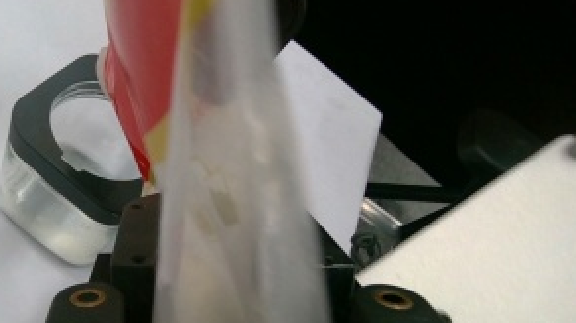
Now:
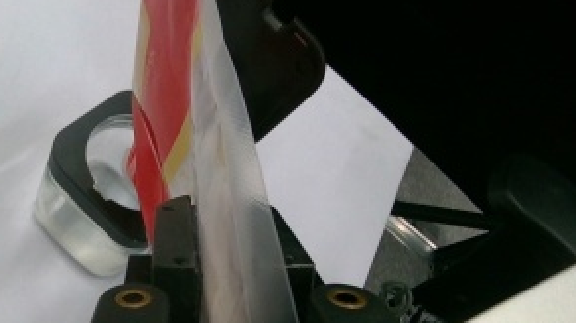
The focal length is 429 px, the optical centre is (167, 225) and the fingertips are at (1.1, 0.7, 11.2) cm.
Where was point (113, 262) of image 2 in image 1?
[91, 247]
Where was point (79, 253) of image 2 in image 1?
[52, 241]
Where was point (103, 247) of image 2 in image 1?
[79, 229]
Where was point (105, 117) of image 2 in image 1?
[68, 84]
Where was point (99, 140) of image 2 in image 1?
[64, 110]
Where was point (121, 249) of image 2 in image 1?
[100, 227]
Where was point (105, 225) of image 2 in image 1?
[79, 200]
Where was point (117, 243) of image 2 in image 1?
[94, 220]
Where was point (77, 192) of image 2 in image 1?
[45, 164]
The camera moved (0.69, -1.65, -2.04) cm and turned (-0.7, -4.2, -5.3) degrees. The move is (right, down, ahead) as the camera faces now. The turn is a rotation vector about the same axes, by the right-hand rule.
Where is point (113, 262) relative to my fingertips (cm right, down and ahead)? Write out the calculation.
Same point in image 1: (91, 247)
Lens distortion: small
With the camera's turn undone = (91, 247) rotated by (0.7, 4.2, 5.3) degrees = (122, 236)
Parallax in y = 236 - 262 = -26 px
Pixels from centre = 236 - 225 = 11 px
Depth = (focal length × move down - pixels from centre × move ahead) / parallax = (429 × (-1.65) - 11 × (-2.04)) / (-26) = (-707.85 - (-22.44)) / (-26) = -685.41 / (-26) = 26.4 cm
Right of the camera = (x - centre x) × depth / focal length = (113 - 167) × 26.4 / 429 = -3.3 cm
Down from the camera = (y - centre y) × depth / focal length = (262 - 225) × 26.4 / 429 = 2.3 cm
From the fingertips = (right, down, depth) - fingertips = (-3.3, 2.3, 26.4) - (1.1, 0.7, 11.2) = (-4.4, 1.6, 15.2) cm
Would the fingertips close on that exact spot? no
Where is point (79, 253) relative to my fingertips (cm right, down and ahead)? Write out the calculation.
Same point in image 1: (52, 241)
Lens distortion: small
With the camera's turn undone = (52, 241) rotated by (0.7, 4.2, 5.3) degrees = (84, 226)
Parallax in y = 226 - 253 = -27 px
Pixels from centre = 226 - 225 = 1 px
Depth = (focal length × move down - pixels from centre × move ahead) / parallax = (429 × (-1.65) - 1 × (-2.04)) / (-27) = (-707.85 - (-2.04)) / (-27) = -705.81 / (-27) = 26.1 cm
Right of the camera = (x - centre x) × depth / focal length = (79 - 167) × 26.1 / 429 = -5.4 cm
Down from the camera = (y - centre y) × depth / focal length = (253 - 225) × 26.1 / 429 = 1.7 cm
From the fingertips = (right, down, depth) - fingertips = (-5.4, 1.7, 26.1) - (1.1, 0.7, 11.2) = (-6.5, 1.0, 14.9) cm
Would the fingertips close on that exact spot? no
